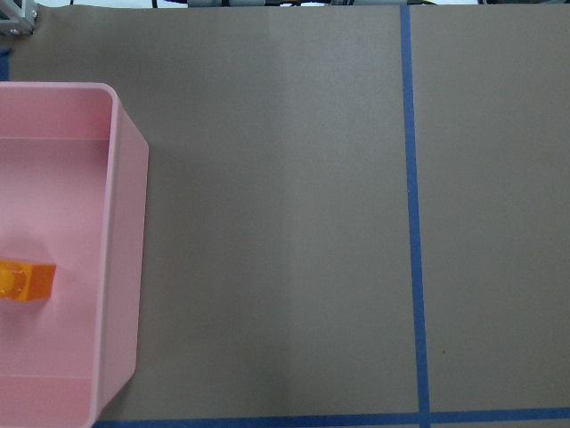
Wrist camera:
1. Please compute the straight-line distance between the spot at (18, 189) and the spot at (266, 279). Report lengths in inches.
~9.9 inches
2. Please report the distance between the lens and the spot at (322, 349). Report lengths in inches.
~14.9 inches
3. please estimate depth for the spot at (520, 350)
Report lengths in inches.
~15.0 inches
